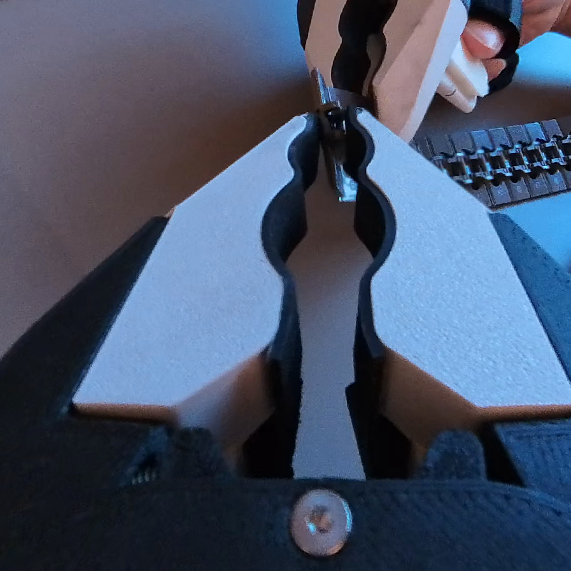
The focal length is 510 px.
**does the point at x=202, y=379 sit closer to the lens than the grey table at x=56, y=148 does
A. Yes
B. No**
A

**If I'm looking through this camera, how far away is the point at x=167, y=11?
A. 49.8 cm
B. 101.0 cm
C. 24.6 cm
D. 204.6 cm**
C

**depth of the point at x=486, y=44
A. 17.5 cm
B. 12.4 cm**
A

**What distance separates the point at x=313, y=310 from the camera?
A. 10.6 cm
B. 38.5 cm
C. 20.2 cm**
C

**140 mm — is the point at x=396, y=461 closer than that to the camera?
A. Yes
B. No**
B

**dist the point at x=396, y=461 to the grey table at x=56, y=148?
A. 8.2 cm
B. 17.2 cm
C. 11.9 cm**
B

